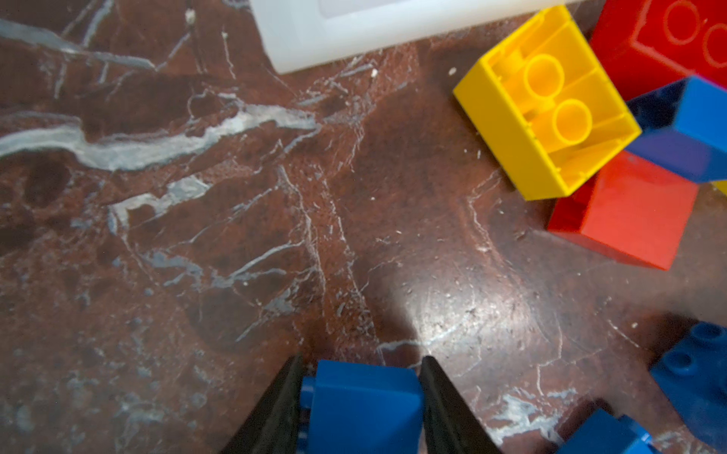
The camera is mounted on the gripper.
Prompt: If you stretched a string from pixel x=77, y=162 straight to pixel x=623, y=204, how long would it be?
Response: About 19.3 centimeters, straight-line.

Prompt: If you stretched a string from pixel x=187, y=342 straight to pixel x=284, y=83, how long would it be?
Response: About 9.7 centimeters, straight-line.

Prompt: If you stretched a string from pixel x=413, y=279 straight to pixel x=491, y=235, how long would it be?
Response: About 3.6 centimeters, straight-line.

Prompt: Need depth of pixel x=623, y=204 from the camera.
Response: About 9.0 centimeters.

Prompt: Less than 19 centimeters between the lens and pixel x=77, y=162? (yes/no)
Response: yes

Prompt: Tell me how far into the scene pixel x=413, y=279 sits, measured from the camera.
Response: Its depth is about 10.1 centimeters.

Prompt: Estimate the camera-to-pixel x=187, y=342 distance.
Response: Estimated at 9.5 centimeters.

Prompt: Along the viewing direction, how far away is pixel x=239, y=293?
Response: Maybe 9.6 centimeters.

